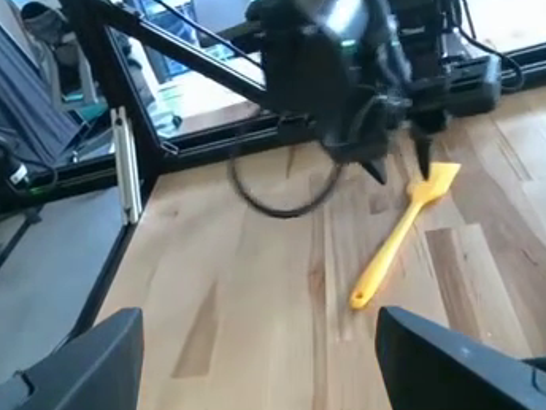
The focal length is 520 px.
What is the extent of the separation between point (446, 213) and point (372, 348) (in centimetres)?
16.4

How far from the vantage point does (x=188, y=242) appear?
21.92 inches

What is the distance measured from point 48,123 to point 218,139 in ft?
8.709

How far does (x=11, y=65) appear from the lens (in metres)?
2.865

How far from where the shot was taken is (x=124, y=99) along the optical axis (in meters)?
0.645

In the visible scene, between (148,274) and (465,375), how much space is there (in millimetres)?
480

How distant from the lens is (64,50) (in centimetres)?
240.8

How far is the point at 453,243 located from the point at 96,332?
0.402 metres

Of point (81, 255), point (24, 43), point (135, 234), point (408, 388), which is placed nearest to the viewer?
point (408, 388)

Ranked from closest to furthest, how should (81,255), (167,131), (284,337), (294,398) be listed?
(294,398), (284,337), (167,131), (81,255)

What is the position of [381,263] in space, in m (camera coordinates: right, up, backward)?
(0.089, -0.049, -0.440)

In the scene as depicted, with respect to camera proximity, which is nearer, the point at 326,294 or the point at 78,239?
the point at 326,294

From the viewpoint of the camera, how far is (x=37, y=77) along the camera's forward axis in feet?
9.927

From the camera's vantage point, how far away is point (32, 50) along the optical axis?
2826mm

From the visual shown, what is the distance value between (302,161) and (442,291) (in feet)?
0.900

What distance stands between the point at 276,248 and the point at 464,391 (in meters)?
0.428

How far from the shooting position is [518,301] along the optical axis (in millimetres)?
379

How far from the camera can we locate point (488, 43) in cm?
71.5

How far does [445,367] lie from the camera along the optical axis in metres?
0.081

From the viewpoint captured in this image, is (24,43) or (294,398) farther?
(24,43)

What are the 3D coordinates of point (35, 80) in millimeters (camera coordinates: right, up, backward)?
(-1432, 753, -3005)

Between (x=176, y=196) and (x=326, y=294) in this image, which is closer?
(x=326, y=294)

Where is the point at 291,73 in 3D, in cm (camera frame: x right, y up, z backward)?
(1.0, 8.3, -33.8)
